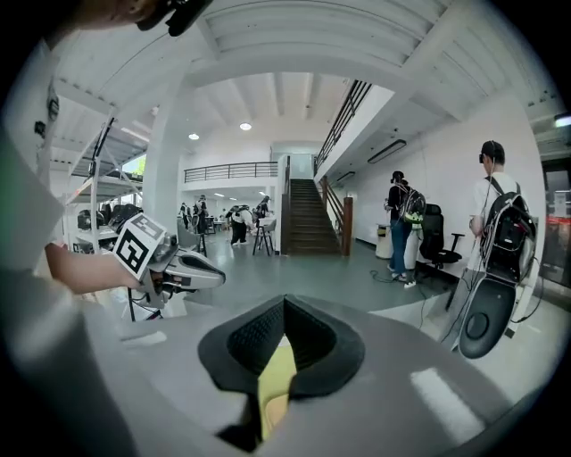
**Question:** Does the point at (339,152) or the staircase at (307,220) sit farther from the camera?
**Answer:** The staircase at (307,220).

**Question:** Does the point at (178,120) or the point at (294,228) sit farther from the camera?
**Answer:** The point at (294,228).

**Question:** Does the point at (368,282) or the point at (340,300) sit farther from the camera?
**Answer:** The point at (368,282).

